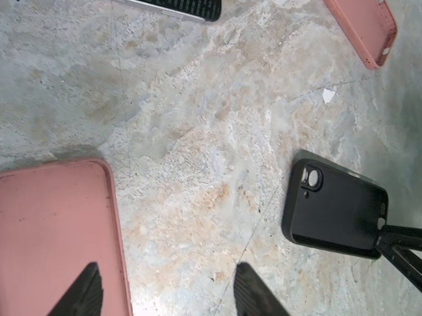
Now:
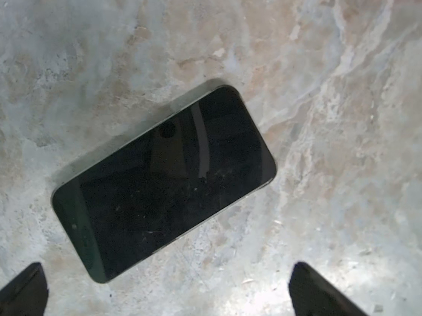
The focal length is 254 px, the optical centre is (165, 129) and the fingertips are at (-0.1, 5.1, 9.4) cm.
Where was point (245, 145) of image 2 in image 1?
out of view
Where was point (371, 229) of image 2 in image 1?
[250, 109]
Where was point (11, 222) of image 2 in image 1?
out of view
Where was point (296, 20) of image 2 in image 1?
out of view
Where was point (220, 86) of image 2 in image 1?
out of view
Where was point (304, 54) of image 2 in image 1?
out of view
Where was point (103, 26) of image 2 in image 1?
out of view
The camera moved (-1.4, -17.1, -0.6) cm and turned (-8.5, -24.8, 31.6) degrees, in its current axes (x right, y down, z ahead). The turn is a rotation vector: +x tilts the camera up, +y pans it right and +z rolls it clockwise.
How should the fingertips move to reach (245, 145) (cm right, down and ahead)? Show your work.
In image 1: out of view, so can't triangulate
Depth by eye ≈ 17.3 cm
Right of the camera = (x - centre x) · depth / focal length = (245 - 165) · 17.3 / 254 = 5.4 cm
Down from the camera = (y - centre y) · depth / focal length = (145 - 129) · 17.3 / 254 = 1.1 cm
Offset = (right, down, depth) - fingertips = (5.4, 1.1, 17.3) - (-0.1, 5.1, 9.4) = (5.5, -4.0, 7.9) cm
Would closing now pinch that exact spot? no
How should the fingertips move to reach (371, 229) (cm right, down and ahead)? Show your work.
In image 1: (250, 109)
Lens distortion: small
Without the rotation = (250, 109) rotated by (8.5, 24.8, -31.6) degrees = (358, -32)
Parallax in y = -32 - 229 = -261 px
Pixels from centre = -32 - 129 = -161 px
Depth = (focal length · move down - pixels from centre · move ahead) / parallax = (254 · (-17.1) - (-161) · (-0.6)) / (-261) = (-4343.4 - 96.6) / (-261) = -4440 / (-261) = 17.0 cm
Right of the camera ≈ 13.8 cm
Down from the camera ≈ 6.2 cm
Offset = (right, down, depth) - fingertips = (13.8, 6.2, 17.0) - (-0.1, 5.1, 9.4) = (13.9, 1.1, 7.6) cm
Would closing now pinch that exact spot? no
